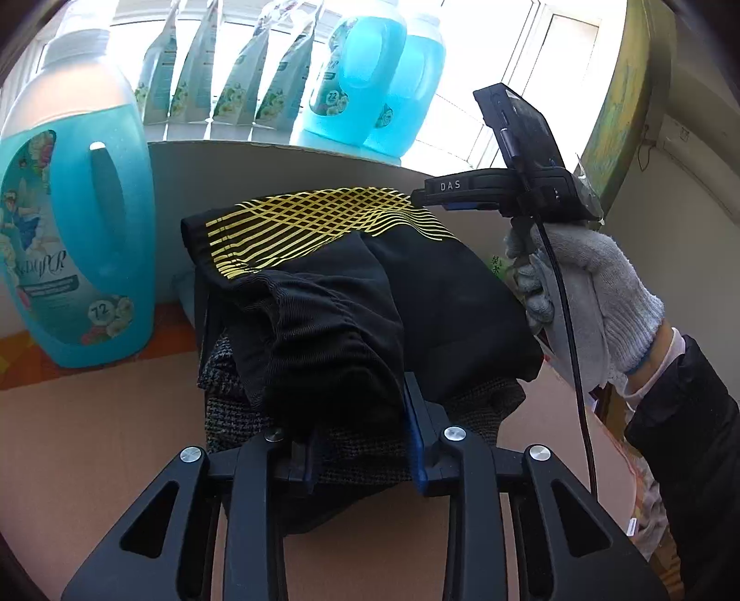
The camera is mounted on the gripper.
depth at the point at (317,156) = 12.0 inches
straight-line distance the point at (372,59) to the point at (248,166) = 11.3 inches
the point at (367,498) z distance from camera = 7.9 inches
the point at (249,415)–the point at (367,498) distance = 6.2 inches
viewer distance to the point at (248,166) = 10.3 inches
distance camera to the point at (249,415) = 4.2 inches
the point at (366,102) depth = 14.9 inches
